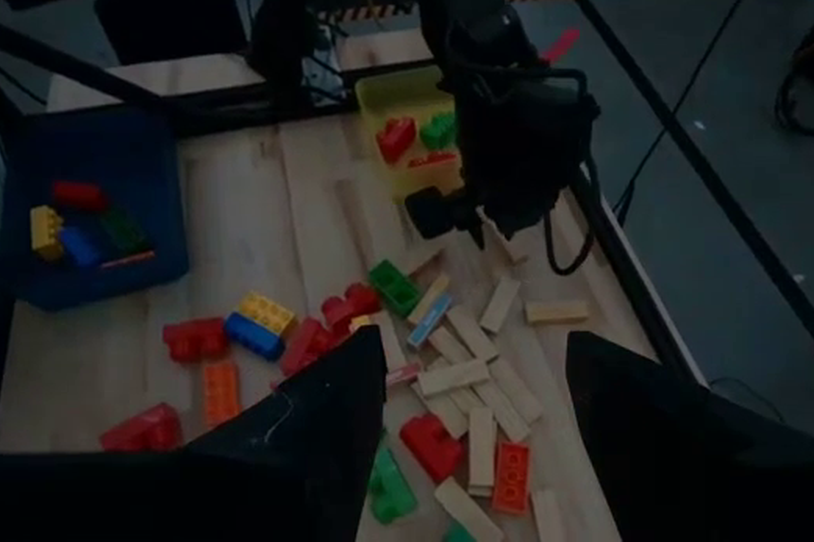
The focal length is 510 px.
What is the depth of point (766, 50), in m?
2.37
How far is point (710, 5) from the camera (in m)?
2.55
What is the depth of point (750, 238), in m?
1.79
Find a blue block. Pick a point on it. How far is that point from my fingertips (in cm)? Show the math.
Where the fingertips would meet: at (482, 350), depth ≈ 10.9 cm
Blue block: at (244, 330), depth ≈ 56.1 cm
Ahead = object depth - fingertip depth = 56.1 - 10.9 = 45.2 cm
Right of the fingertips ≈ -22.0 cm
Down from the fingertips ≈ 5.5 cm
Total distance = √(ahead² + right² + down²) = √(45.2² + (-22.0)² + 5.5²) = 50.6 cm
